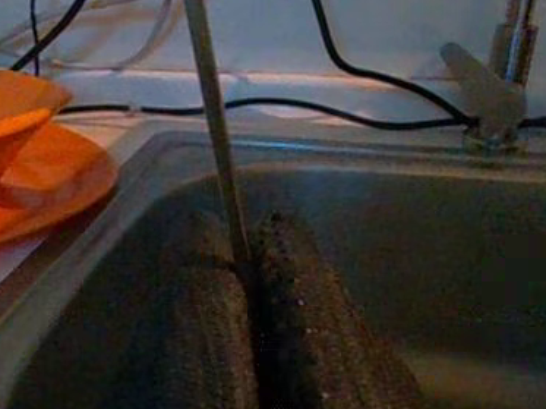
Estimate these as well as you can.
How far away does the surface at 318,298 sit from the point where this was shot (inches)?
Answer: 3in
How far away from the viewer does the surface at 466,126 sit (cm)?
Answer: 50cm
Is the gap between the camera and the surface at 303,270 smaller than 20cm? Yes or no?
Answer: Yes
